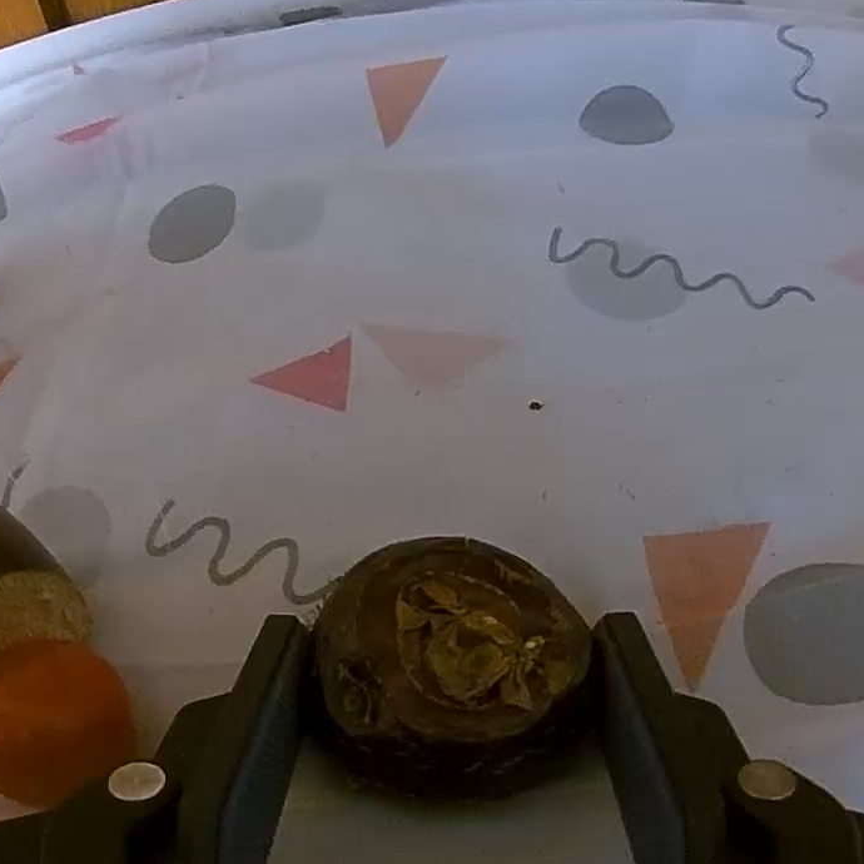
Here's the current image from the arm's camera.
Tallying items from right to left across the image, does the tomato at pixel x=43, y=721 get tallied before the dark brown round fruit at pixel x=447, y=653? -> no
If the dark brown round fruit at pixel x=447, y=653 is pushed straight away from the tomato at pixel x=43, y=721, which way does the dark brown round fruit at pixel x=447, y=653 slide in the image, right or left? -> right
